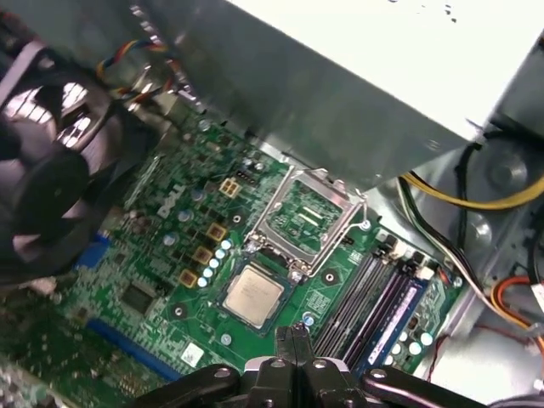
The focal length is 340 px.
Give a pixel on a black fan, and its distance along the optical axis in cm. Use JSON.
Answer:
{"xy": [42, 170], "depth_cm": 12.9}

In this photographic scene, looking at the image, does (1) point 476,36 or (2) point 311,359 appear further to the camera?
(2) point 311,359

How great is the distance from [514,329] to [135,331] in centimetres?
26.6

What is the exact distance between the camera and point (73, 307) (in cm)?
23.5

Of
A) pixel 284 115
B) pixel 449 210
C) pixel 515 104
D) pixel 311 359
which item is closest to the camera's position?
pixel 311 359

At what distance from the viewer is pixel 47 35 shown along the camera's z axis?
0.136 meters

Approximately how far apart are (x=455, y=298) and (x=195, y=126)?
21.8 cm

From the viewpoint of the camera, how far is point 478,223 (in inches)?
9.43

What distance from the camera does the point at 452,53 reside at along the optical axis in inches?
3.67

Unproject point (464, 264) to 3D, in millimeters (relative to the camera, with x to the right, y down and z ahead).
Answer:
(127, 37, 220)

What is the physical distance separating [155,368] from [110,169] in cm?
13.2

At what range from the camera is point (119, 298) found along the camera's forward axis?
0.764 ft

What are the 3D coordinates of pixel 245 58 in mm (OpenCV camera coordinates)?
(-10, -58, 129)

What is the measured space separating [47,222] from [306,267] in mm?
150

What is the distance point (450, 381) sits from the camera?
0.233 meters

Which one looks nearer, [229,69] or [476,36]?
[476,36]

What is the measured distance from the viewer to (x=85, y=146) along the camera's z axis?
6.00 inches

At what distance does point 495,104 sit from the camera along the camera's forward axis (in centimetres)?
9.2
